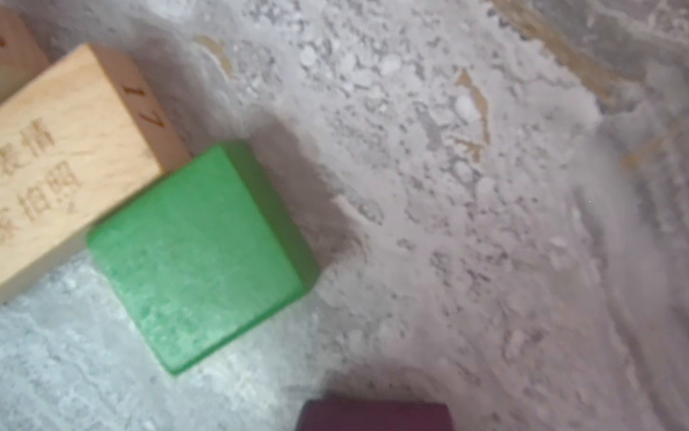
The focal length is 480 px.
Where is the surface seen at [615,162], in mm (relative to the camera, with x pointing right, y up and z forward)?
(52, 9, 91)

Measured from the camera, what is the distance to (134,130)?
0.09 meters

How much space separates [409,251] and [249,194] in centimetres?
3.4

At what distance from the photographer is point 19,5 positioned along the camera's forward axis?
0.10 metres

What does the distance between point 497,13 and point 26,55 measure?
9.0cm

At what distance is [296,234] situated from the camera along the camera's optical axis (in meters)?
0.10

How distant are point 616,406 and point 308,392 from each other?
6.3 centimetres

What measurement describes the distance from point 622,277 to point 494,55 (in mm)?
47

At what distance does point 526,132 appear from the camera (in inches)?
3.62

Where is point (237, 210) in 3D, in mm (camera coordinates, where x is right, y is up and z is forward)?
(-18, 1, 85)

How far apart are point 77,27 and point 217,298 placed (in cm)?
5.9

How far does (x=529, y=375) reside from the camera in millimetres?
97

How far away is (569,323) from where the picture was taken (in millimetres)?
95

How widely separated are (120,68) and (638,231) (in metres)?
0.10

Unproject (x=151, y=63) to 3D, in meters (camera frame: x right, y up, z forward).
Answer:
(-0.038, 0.028, 0.099)

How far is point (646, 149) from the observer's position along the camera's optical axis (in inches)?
3.53

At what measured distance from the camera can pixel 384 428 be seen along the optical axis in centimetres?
8.9

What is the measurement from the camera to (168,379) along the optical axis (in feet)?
0.35
